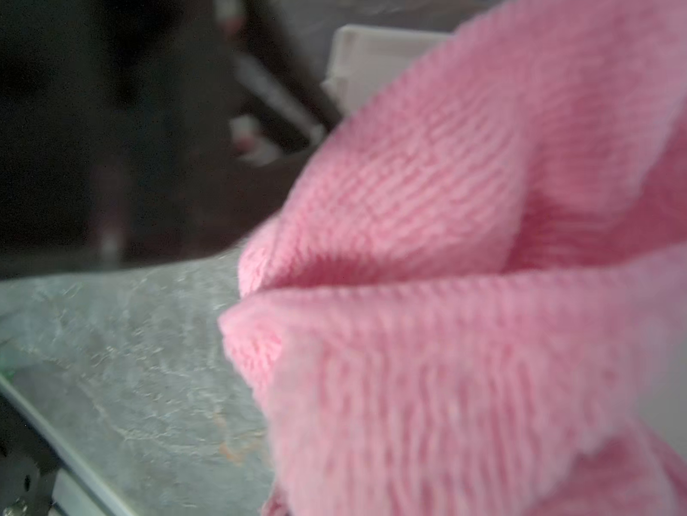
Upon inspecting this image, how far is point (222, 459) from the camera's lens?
149 mm

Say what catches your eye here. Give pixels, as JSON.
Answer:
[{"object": "pink cloth", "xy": [465, 268]}]

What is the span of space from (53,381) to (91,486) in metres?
0.07

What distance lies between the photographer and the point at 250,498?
0.469 ft

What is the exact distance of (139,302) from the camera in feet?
0.56

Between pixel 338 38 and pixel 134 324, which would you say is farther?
pixel 134 324

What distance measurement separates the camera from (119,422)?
7.06 inches

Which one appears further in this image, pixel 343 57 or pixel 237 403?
pixel 237 403

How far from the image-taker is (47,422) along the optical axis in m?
0.21

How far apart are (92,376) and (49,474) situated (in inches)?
2.97

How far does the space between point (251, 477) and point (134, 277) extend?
12.0 centimetres

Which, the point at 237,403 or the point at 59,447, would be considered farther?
the point at 59,447

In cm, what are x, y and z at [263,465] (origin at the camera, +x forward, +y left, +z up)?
(14.0, 3.7, -9.2)

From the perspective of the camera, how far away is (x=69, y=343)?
197 millimetres

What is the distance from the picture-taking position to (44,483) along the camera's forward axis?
20.2 centimetres

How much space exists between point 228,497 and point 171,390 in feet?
0.19

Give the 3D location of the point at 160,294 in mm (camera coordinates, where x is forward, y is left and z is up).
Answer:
(165, 100, -19)

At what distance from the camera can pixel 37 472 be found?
7.85 inches
